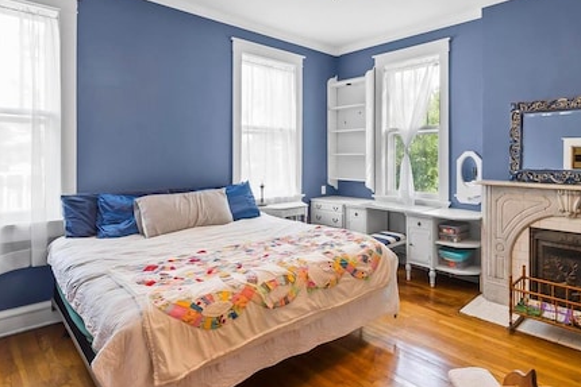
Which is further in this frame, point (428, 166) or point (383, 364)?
point (428, 166)

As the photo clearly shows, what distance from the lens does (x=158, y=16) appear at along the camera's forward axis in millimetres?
3646

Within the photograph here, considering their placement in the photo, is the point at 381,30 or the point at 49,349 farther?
the point at 381,30

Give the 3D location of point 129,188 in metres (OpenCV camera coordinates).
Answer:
(-1.45, -0.07, 3.64)

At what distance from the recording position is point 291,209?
459cm

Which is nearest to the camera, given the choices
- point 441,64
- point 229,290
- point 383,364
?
point 229,290

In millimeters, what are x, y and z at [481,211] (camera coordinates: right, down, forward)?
(1861, 167, 3487)

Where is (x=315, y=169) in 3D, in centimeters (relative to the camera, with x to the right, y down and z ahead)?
(37, -35, 516)

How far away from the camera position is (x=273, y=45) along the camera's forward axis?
453 cm

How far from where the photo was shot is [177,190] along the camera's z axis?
373 cm

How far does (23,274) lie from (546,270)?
13.7ft

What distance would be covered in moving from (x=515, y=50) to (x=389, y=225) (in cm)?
251

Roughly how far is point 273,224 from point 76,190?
1.65 m

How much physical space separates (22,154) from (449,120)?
3.90m

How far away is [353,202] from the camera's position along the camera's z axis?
463 centimetres

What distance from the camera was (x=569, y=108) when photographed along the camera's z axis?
2.81 metres

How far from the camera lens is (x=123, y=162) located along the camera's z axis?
358 centimetres

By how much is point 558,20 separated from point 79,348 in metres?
4.26

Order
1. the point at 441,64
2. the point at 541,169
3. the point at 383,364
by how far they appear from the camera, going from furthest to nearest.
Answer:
the point at 441,64
the point at 541,169
the point at 383,364

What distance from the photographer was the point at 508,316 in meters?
3.00

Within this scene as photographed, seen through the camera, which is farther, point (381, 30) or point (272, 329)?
point (381, 30)

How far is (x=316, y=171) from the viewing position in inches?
204

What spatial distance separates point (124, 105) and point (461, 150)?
133 inches
